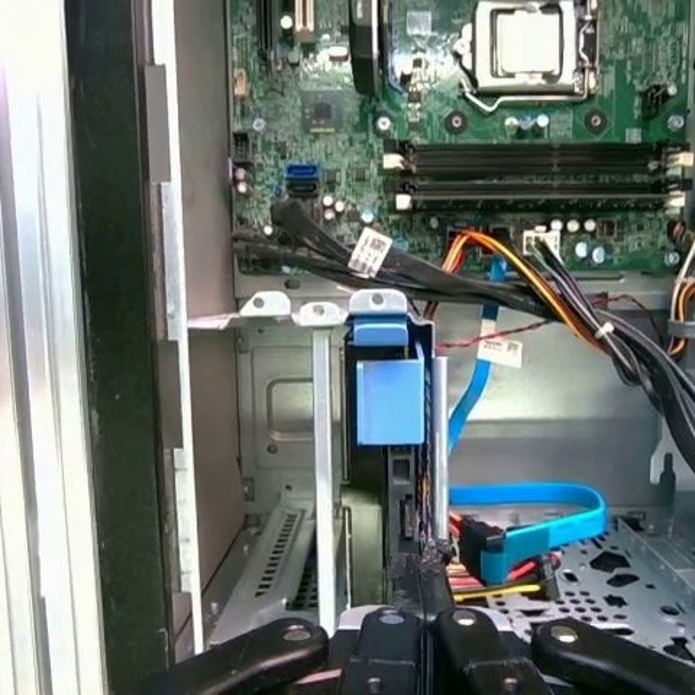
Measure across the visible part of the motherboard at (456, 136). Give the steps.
Actual size ≈ 24.0 cm
Endpoints: (232, 136), (684, 136)
Size in the image = 684 - 232 = 452 px
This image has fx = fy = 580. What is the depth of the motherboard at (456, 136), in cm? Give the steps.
Depth = focal length × actual size / size in the image = 580 × 24.0 / 452 = 30.8 cm
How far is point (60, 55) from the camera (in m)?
0.317
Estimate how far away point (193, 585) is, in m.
0.173
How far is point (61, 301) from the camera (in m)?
0.331
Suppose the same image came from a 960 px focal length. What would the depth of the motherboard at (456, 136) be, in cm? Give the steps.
Depth = focal length × actual size / size in the image = 960 × 24.0 / 452 = 51.0 cm
